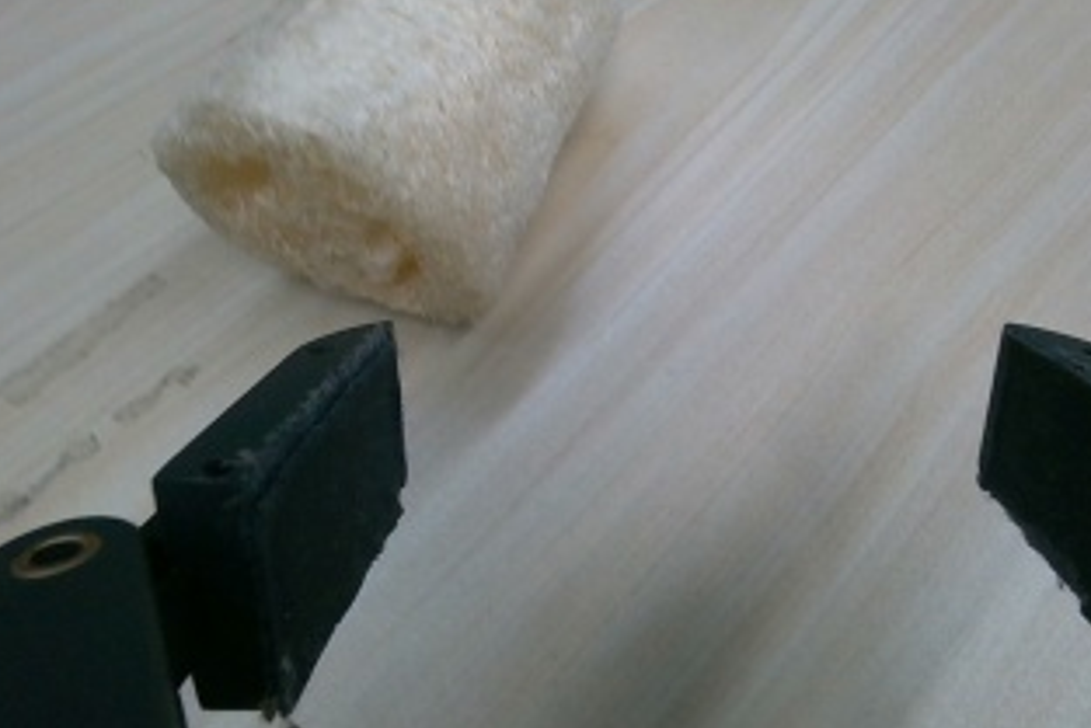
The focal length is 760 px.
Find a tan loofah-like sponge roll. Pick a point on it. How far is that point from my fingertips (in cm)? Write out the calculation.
Where the fingertips would meet: pixel (692, 367), depth ≈ 11.4 cm
Tan loofah-like sponge roll: pixel (364, 141), depth ≈ 11.8 cm
Ahead = object depth - fingertip depth = 11.8 - 11.4 = 0.4 cm
Right of the fingertips ≈ -5.1 cm
Down from the fingertips ≈ -3.5 cm
Total distance = sqrt(ahead^2 + right^2 + down^2) = sqrt(0.4^2 + (-5.1)^2 + (-3.5)^2) = 6.2 cm
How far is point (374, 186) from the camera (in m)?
0.120
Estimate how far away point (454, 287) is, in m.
0.144
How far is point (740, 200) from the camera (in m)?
0.181
